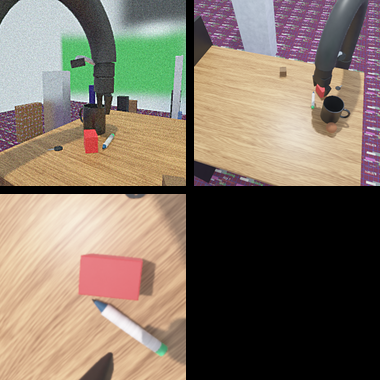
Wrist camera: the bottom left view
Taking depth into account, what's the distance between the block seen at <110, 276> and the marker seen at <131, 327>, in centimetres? Just about 7.5 centimetres.
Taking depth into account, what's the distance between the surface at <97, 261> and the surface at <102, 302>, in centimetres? Just about 6.5 centimetres.
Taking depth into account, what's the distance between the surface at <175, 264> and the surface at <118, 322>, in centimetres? Just about 9.2 centimetres.
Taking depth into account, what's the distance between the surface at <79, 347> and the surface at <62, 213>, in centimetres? Just about 16.4 centimetres.
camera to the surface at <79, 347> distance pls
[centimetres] Its depth is about 27.5 centimetres.
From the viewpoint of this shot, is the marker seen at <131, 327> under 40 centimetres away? Yes.
